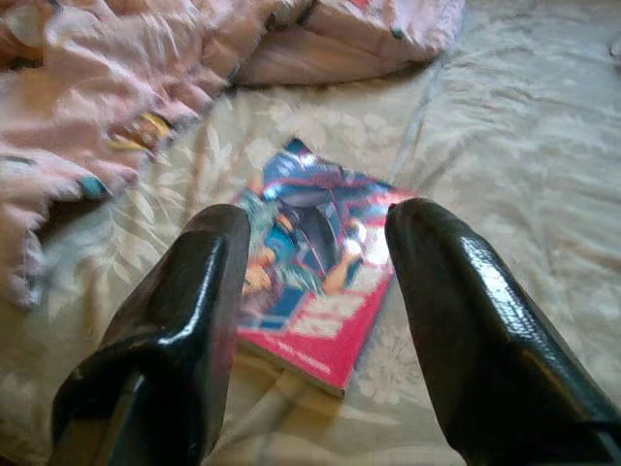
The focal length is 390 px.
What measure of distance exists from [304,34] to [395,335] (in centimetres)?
41.3

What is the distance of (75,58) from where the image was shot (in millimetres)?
398

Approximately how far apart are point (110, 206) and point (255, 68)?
26.6 centimetres

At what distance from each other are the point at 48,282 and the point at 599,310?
0.431 metres

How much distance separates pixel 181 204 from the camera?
1.158 ft

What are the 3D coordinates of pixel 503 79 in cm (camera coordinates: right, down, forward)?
(31.5, -24.2, 61.4)

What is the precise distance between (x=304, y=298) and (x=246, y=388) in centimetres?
7.5

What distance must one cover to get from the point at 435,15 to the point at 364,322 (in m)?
0.664

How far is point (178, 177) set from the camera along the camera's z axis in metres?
0.376

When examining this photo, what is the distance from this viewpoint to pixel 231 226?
0.271 ft

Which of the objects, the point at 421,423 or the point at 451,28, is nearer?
the point at 421,423

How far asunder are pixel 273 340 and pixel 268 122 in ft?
0.913

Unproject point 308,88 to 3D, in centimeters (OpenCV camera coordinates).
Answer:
(0.3, -19.1, 52.1)

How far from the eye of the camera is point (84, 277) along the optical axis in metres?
0.293

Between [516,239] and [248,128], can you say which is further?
[248,128]

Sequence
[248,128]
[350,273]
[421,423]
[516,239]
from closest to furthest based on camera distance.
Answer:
[421,423] < [350,273] < [516,239] < [248,128]

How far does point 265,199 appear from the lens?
0.348 m

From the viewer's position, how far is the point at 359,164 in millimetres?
422

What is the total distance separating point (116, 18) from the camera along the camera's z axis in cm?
43.8

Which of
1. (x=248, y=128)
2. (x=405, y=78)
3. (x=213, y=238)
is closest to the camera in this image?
(x=213, y=238)

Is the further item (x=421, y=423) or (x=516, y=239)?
(x=516, y=239)

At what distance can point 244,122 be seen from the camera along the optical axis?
1.478ft

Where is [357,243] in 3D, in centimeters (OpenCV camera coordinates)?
(4.4, 1.1, 33.4)
